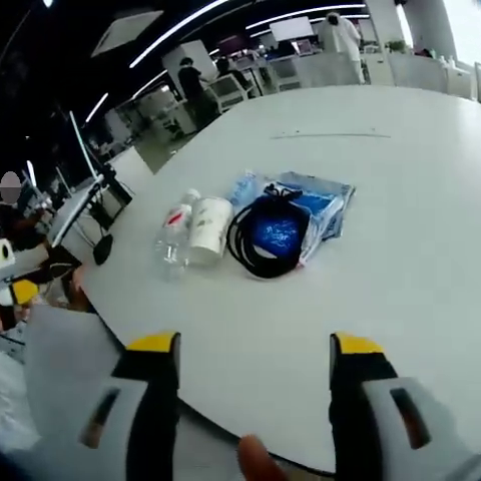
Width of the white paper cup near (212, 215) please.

roughly 4.8 centimeters

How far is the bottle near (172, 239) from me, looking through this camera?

roughly 30.2 centimeters

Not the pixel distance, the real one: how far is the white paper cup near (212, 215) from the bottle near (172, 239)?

roughly 7.5 centimeters

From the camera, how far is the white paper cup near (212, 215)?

roughly 28.5 centimeters

